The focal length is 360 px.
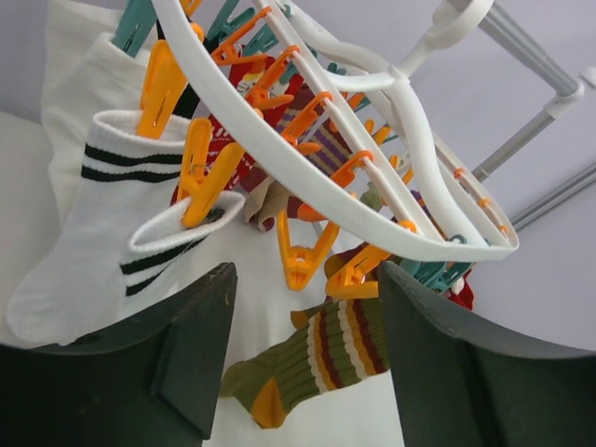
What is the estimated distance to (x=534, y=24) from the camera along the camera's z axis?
0.51 meters

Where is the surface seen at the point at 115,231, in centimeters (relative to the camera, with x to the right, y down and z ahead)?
(-12.0, 1.3, 24.2)

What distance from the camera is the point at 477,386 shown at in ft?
0.19

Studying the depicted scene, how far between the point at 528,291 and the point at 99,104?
0.94 meters

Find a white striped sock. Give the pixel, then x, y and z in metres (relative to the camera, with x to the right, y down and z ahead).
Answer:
(102, 233), at (-0.128, 0.014, 0.242)

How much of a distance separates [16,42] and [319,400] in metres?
0.66

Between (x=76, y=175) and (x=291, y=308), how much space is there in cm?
44.2

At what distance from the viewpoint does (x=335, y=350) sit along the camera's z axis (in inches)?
12.35

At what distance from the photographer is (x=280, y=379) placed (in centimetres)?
36.6

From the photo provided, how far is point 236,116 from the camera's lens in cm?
13.4

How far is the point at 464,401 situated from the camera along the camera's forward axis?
62 millimetres

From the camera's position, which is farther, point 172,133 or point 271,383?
point 271,383

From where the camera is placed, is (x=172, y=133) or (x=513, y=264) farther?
(x=513, y=264)

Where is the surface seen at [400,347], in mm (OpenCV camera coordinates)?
(34, 42, 106)

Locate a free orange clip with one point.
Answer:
(300,256)

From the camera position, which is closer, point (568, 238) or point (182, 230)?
point (182, 230)

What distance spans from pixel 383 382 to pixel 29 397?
2.219 ft

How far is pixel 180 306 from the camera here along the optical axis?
92 millimetres

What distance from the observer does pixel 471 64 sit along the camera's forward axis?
1.807ft
